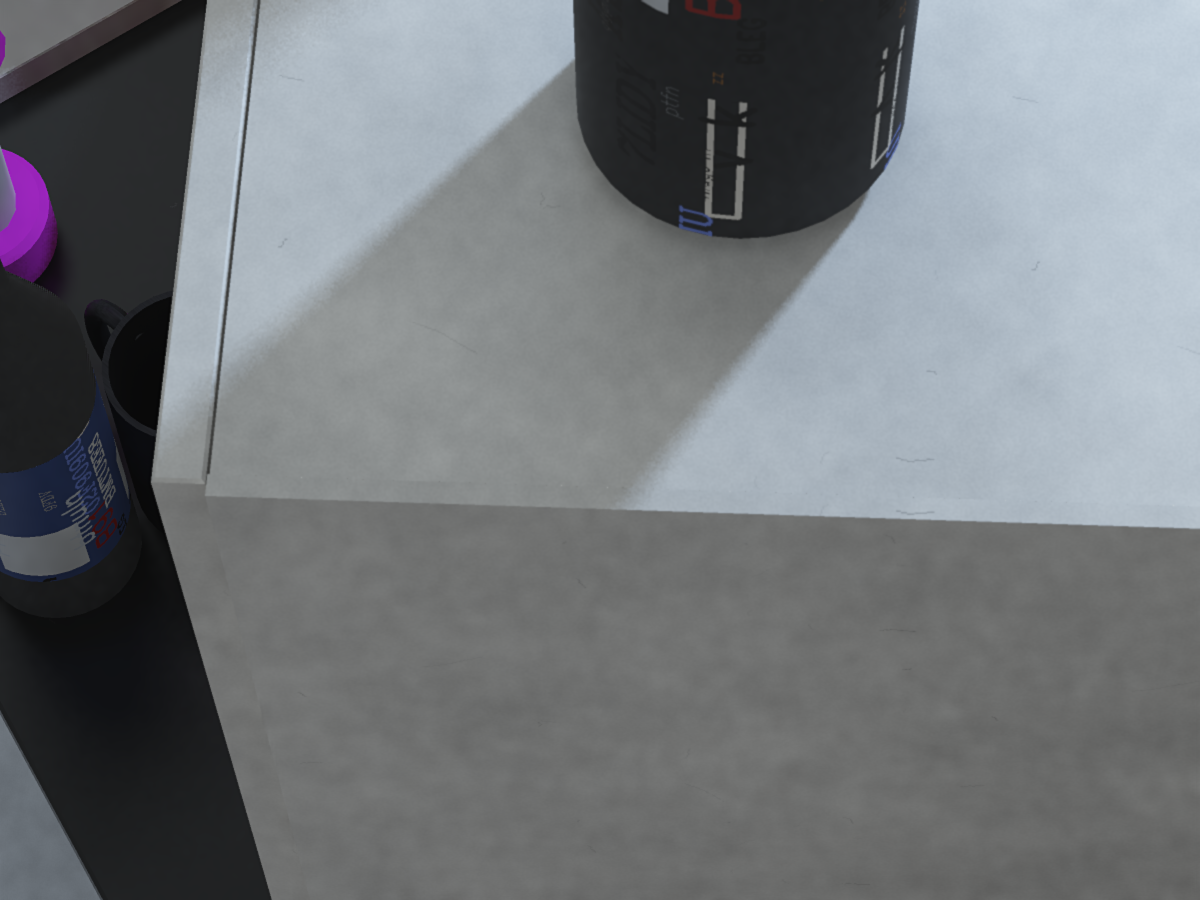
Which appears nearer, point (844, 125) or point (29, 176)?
point (844, 125)

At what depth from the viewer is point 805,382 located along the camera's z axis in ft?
2.869

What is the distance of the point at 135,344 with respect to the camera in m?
1.547

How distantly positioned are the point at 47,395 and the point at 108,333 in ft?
0.575

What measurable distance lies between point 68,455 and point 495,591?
590 mm

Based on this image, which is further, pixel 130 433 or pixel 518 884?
pixel 130 433

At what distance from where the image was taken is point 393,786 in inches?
40.73

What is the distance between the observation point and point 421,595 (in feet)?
2.983

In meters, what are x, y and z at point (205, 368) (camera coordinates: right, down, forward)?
(-0.103, -0.021, 0.879)

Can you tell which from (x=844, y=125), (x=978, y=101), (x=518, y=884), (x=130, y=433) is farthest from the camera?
(x=130, y=433)

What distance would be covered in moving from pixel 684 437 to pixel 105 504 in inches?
27.43

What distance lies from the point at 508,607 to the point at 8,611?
717mm

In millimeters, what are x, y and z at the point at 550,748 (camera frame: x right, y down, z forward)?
(-15, 89, 1002)

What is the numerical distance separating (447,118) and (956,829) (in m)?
0.290

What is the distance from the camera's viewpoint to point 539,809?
104.7 cm

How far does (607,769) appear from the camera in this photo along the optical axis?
3.329 ft

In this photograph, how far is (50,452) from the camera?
144.6 centimetres

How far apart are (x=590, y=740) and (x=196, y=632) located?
125mm

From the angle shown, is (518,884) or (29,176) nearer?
(518,884)

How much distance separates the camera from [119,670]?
1.569 metres

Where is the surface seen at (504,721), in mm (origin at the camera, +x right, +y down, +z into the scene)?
(-28, 79, 985)

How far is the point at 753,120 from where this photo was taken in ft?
2.747

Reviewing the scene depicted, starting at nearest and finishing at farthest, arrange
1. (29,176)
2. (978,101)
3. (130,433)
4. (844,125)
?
1. (844,125)
2. (978,101)
3. (130,433)
4. (29,176)
